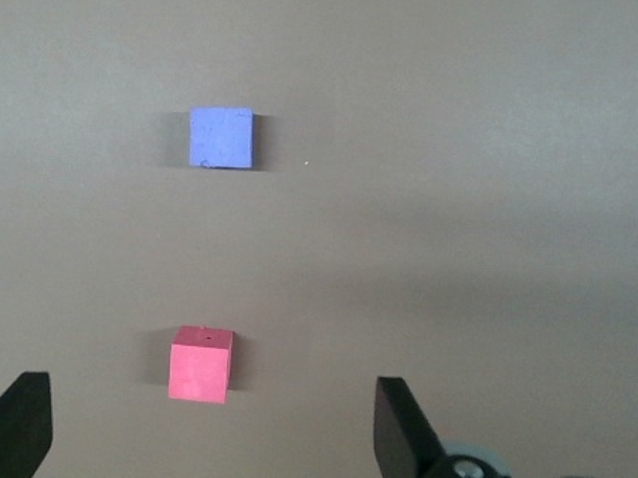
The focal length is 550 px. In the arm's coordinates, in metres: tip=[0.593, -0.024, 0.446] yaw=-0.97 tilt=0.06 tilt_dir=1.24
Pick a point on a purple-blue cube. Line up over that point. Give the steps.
Purple-blue cube: at (221, 138)
Where the gripper would land: (254, 240)
Error right in the image ≈ -0.027 m
Error up in the image ≈ 0.109 m
Image right, in the arm's axes = (cos(yaw), sin(yaw)) = (cos(-0.97), sin(-0.97)) = (0.565, -0.825)
Image up, in the arm's axes = (-sin(yaw), cos(yaw)) = (0.825, 0.565)
Move = error right * image right + error up * image up = -0.027 * (0.565, -0.825) + 0.109 * (0.825, 0.565) = (0.075, 0.084) m
New position = tip + move = (0.593, -0.024) + (0.075, 0.084) = (0.668, 0.060) m
Distance to move = sqrt(0.075^2 + 0.084^2) = 0.113 m
Lined up already (within 0.02 m)? 0.113 >= 0.02, so no
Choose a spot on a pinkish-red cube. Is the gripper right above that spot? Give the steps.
Pinkish-red cube: at (200, 365)
Where the gripper would land: (254, 240)
Error right in the image ≈ -0.056 m
Error up in the image ≈ -0.123 m
Image right, in the arm's axes = (cos(yaw), sin(yaw)) = (cos(-0.97), sin(-0.97)) = (0.565, -0.825)
Image up, in the arm's axes = (-sin(yaw), cos(yaw)) = (0.825, 0.565)
Move = error right * image right + error up * image up = -0.056 * (0.565, -0.825) + (-0.123) * (0.825, 0.565) = (-0.133, -0.023) m
New position = tip + move = (0.593, -0.024) + (-0.133, -0.023) = (0.460, -0.047) m
Distance to move = sqrt((-0.133)^2 + (-0.023)^2) = 0.135 m
Lined up (within 0.02 m)? 0.135 >= 0.02, so no
